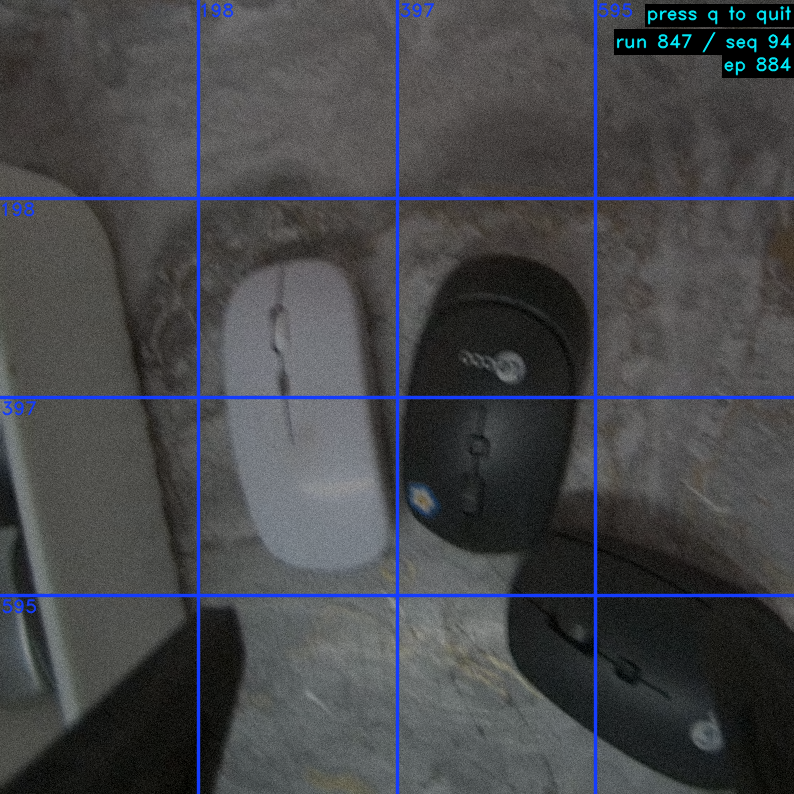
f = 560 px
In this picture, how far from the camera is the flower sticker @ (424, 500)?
20.0 centimetres
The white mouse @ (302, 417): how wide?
5.7 centimetres
